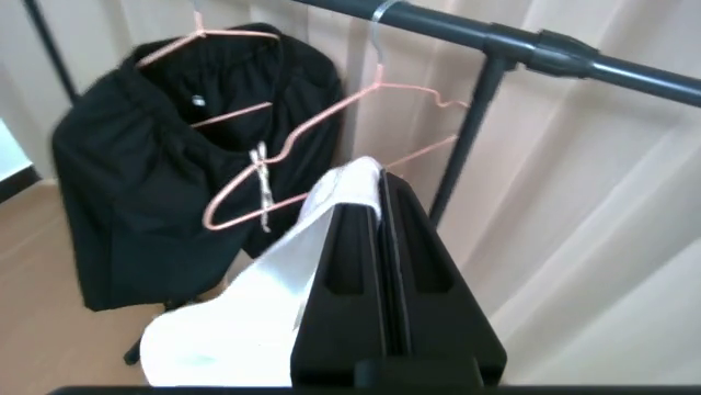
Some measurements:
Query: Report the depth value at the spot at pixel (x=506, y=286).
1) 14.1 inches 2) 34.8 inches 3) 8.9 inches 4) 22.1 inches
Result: 2)
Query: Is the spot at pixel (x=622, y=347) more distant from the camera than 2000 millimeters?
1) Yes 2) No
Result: 2)
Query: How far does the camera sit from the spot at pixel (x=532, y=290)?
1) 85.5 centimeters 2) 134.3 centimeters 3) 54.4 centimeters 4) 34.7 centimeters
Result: 1)
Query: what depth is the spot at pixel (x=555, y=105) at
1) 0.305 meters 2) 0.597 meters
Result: 2)
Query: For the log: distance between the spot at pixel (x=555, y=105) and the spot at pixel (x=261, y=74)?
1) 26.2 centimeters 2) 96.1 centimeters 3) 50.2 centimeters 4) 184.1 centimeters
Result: 3)
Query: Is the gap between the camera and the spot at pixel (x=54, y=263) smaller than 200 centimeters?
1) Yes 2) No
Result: 1)
